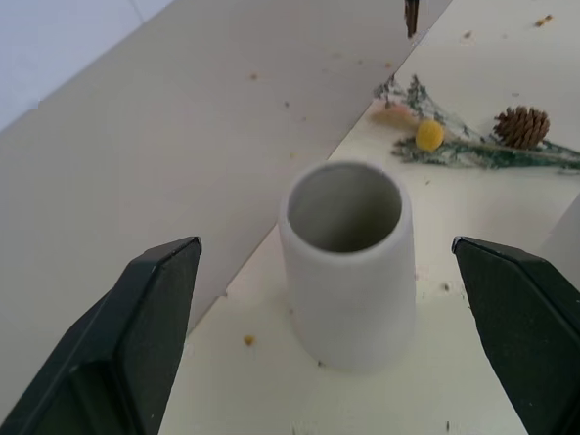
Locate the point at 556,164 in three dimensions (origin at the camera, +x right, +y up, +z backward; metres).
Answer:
(0.215, 0.043, -0.310)

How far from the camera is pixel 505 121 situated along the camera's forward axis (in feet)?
1.049

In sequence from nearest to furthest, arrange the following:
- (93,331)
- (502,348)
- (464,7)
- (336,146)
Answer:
(93,331), (502,348), (336,146), (464,7)

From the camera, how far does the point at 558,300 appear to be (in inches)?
2.65

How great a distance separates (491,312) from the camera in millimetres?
88

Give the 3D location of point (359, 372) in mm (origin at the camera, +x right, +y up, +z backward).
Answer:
(47, -106, -261)

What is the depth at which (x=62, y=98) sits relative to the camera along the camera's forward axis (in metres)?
0.533

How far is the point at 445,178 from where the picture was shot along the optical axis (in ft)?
1.079

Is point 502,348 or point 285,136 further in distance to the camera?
point 285,136

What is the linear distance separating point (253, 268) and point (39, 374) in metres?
0.260

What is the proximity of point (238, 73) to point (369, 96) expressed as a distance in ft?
0.567

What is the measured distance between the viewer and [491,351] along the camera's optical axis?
8.8 centimetres

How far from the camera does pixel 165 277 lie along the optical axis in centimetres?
7.8

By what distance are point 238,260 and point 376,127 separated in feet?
0.605

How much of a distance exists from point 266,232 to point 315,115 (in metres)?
0.148

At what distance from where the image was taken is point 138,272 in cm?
7.6

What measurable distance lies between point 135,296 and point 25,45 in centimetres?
54.5

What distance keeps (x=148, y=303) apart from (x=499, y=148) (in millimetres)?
328

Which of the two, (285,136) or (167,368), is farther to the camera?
(285,136)

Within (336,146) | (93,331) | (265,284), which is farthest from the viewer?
(336,146)

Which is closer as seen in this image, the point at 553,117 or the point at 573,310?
the point at 573,310

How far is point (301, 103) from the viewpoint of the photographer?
423mm

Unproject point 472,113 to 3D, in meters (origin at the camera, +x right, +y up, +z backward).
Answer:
(0.172, 0.098, -0.362)
